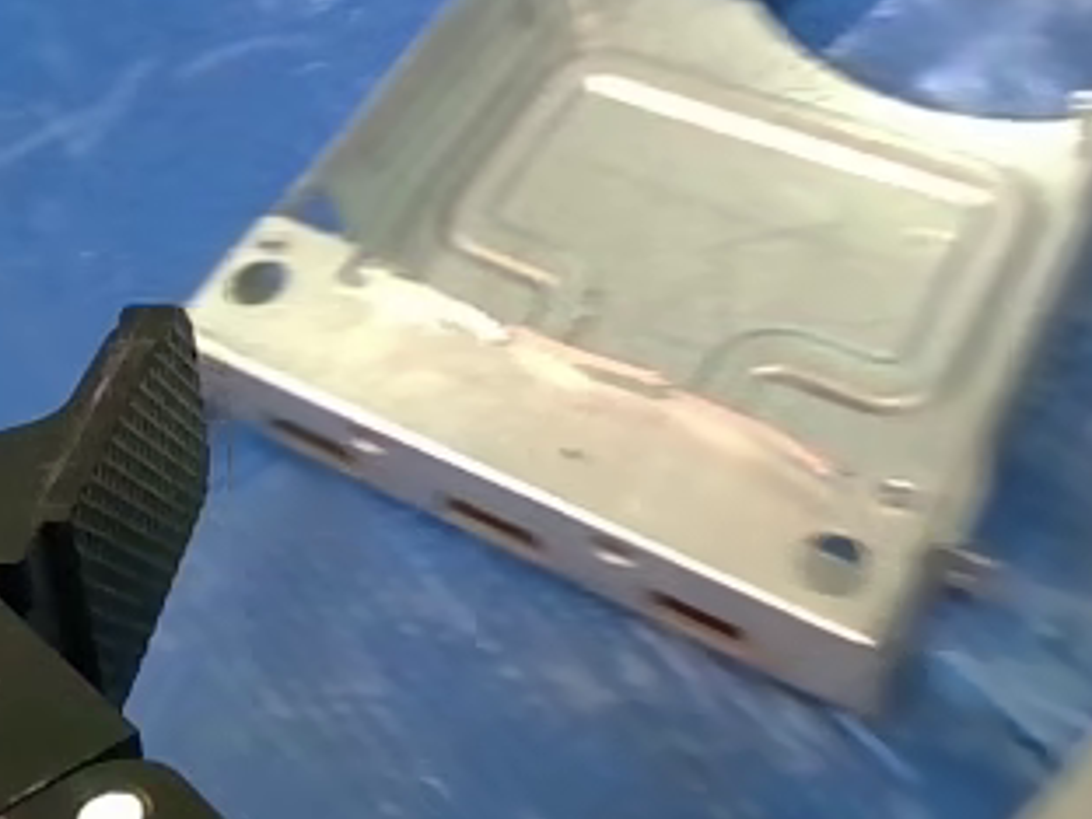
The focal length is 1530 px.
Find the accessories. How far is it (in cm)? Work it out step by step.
Location: (663, 362)
Opposite edges: (360, 110), (1001, 416)
Span in the image = √((1001 - 360)² + (416 - 110)²) = 710 px
Physical span ≈ 11.0 cm
Distance from the camera = focal length · physical span / span in the image = 1530 · 11.0 / 710 = 23.7 cm
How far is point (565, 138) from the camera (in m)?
0.254
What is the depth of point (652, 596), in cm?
19.8
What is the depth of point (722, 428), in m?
0.200
